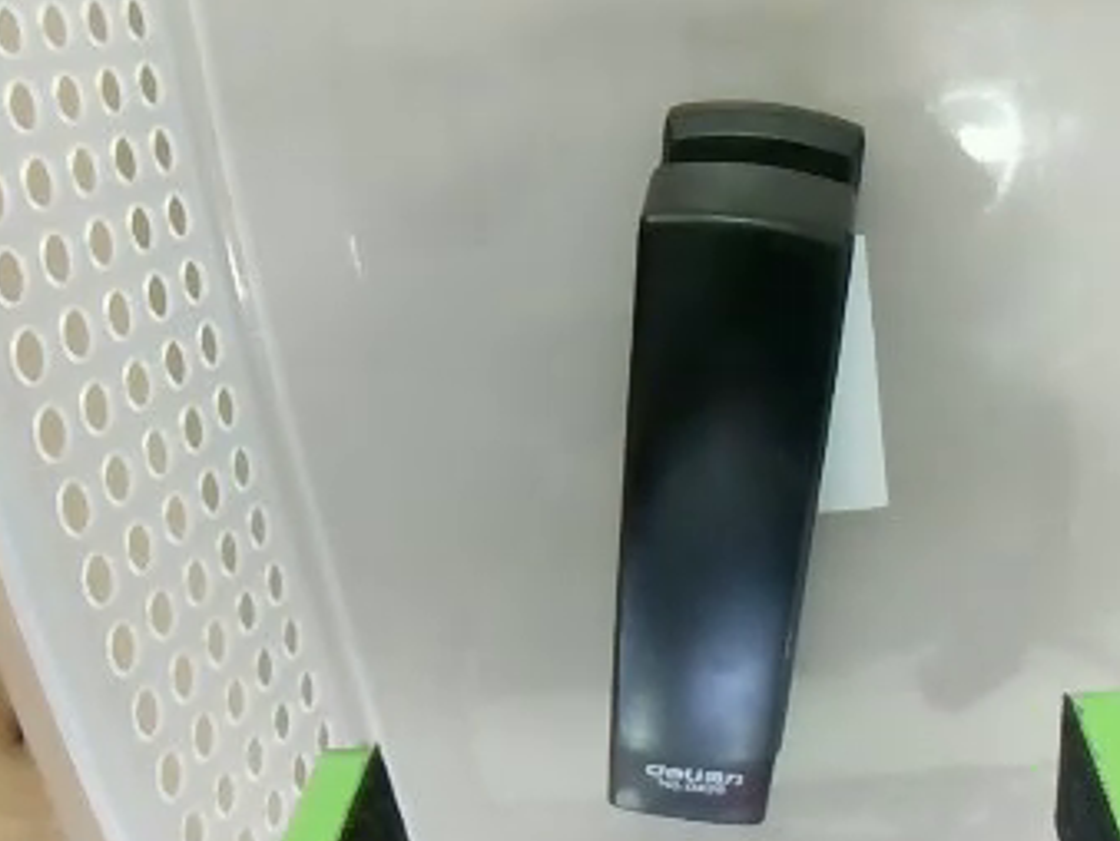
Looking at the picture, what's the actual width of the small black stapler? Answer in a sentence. I'd estimate 0.028 m.
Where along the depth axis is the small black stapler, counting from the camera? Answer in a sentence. It's 0.167 m away.
